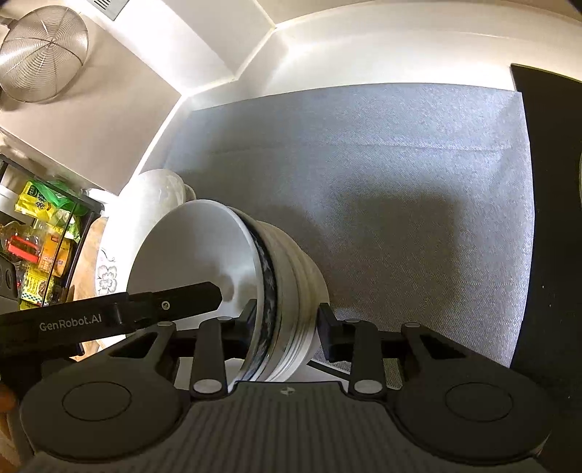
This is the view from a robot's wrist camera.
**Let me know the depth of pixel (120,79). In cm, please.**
Close to 31.5cm.

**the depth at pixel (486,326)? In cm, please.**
Its depth is about 13.8cm.

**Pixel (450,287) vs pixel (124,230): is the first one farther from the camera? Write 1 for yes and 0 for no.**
0

